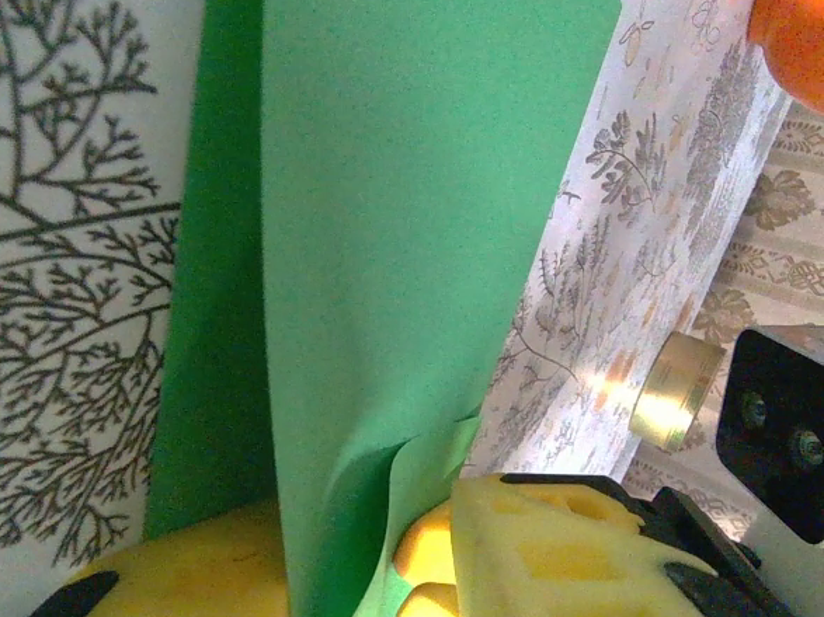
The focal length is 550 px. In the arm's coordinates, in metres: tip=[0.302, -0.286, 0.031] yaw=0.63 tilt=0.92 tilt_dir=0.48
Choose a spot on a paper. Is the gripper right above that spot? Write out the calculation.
Paper: pixel (403, 223)
Spot straight below the gripper: (350, 482)
Gap right in the picture ≈ 0.015 m
Gap up in the picture ≈ 0.045 m
Picture right, in the arm's axes = (cos(yaw), sin(yaw)) = (cos(0.63), sin(0.63)) = (0.808, 0.589)
Picture up, in the arm's axes = (-sin(yaw), cos(yaw)) = (-0.589, 0.808)
Move = gap right · picture right + gap up · picture up = 0.015 · (0.808, 0.589) + 0.045 · (-0.589, 0.808) = (-0.014, 0.045) m
Goal = tip + move = (0.302, -0.286) + (-0.014, 0.045) = (0.288, -0.241) m
Distance to move = √((-0.014)² + 0.045²) = 0.047 m
Lined up (within 0.02 m)? 0.047 ≥ 0.02, so no
